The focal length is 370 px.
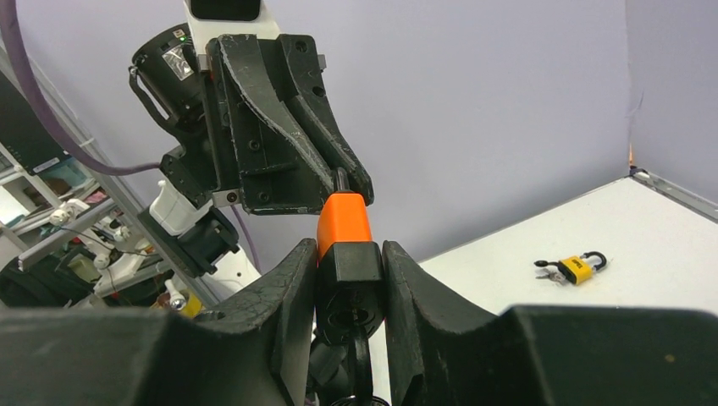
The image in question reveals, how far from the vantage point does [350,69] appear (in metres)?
0.679

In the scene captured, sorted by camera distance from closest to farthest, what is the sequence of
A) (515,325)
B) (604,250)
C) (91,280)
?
(515,325)
(604,250)
(91,280)

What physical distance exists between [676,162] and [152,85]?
93.9cm

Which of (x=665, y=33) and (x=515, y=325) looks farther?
(x=665, y=33)

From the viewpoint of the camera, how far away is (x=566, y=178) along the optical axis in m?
0.864

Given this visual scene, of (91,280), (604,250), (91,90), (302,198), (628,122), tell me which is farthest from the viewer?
(91,280)

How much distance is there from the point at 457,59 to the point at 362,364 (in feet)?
2.282

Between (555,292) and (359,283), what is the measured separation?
2.210 ft

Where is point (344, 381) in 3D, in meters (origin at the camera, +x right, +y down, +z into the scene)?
(-0.021, 0.302, 0.619)

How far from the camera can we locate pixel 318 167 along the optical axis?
16.3cm

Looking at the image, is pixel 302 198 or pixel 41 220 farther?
pixel 41 220

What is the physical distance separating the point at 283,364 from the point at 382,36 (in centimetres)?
68.0

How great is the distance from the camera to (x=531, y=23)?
685 mm

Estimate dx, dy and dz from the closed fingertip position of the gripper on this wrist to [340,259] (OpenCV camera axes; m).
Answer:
(-0.002, 0.000, -0.032)

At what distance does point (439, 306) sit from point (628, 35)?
0.897 m

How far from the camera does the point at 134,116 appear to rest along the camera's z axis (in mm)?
662

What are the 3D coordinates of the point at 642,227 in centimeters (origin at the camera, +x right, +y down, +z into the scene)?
(55.6, 5.0, 70.7)

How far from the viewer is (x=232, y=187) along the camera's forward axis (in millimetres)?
219

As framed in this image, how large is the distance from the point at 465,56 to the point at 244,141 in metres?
0.612

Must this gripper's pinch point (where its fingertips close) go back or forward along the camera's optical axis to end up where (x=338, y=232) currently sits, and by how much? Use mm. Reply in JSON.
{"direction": "back", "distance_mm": 22}

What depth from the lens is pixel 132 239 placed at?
1266 millimetres

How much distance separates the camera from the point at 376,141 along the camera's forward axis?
752 mm

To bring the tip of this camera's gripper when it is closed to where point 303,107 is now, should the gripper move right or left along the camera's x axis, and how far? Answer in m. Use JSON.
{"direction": "left", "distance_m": 0.025}

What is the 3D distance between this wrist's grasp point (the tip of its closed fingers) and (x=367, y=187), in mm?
29

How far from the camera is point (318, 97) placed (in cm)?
20.3

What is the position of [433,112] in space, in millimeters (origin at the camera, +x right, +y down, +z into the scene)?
(156, -181, 741)

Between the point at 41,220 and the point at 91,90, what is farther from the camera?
the point at 41,220
